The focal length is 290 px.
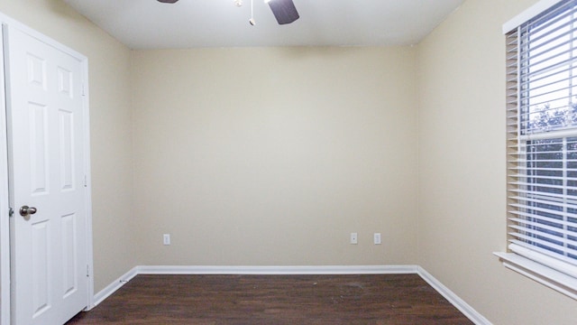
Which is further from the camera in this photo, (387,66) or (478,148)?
(387,66)

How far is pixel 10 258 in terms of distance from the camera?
187 cm

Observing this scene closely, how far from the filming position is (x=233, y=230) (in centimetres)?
332

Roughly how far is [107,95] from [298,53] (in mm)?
2000

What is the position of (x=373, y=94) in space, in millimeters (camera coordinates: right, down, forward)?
(946, -756, 3256)

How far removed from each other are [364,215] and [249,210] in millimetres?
1297

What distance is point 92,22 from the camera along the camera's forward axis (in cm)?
266

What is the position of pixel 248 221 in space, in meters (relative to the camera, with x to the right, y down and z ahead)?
(-0.45, 0.67, 3.32)

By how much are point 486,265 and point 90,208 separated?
3.25 metres

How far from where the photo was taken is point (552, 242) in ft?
5.67

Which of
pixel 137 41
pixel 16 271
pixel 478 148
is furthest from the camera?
pixel 137 41

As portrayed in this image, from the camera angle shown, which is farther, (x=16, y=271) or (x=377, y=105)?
(x=377, y=105)

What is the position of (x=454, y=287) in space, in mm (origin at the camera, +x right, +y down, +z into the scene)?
(1461, 1097, 2576)

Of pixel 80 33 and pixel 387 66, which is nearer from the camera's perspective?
pixel 80 33

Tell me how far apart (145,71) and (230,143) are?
1.26 meters

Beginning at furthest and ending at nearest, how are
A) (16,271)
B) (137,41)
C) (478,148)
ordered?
(137,41) > (478,148) > (16,271)

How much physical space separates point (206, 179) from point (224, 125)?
2.08 ft

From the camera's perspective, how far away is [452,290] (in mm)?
2617

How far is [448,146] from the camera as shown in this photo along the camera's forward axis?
2.67m

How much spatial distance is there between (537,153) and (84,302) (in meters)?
3.55

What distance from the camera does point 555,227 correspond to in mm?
1682

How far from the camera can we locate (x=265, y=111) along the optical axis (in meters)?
3.27

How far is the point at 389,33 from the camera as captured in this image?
2.94m
